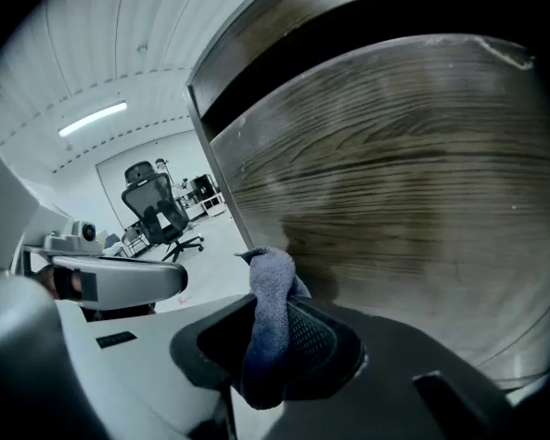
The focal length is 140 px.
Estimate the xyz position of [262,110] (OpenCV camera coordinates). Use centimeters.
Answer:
(-0.8, -7.8, 8.5)

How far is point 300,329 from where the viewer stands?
75 millimetres

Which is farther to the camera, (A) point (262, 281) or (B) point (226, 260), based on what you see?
(B) point (226, 260)

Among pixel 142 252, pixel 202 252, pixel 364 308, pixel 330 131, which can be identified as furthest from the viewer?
pixel 142 252

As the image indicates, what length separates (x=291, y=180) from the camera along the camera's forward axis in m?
0.102

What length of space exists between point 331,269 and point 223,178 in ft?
0.477

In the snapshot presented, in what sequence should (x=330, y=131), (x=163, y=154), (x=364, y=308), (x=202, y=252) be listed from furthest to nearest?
(x=163, y=154) > (x=202, y=252) > (x=364, y=308) > (x=330, y=131)

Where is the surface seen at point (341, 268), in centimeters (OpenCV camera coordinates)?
(5.9, 4.2, 11.3)

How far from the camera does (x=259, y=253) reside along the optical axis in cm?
11.7

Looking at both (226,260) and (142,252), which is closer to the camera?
(226,260)

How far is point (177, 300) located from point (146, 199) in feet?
3.276

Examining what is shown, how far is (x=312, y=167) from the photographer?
8.8 centimetres

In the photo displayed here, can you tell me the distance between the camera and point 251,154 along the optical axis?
0.364ft

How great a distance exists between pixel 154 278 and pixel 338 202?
134 millimetres

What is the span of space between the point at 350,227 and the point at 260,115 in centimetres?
10.2

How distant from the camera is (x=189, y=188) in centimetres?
352.2

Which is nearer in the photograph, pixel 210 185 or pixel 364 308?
pixel 364 308

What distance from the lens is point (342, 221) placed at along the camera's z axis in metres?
0.093

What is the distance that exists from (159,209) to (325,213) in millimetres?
1632

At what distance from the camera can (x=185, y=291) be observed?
0.919m

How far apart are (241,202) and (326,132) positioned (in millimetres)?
109

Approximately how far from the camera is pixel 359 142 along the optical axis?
0.065 m

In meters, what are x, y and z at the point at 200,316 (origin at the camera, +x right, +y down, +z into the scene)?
(-0.039, 0.051, 0.060)
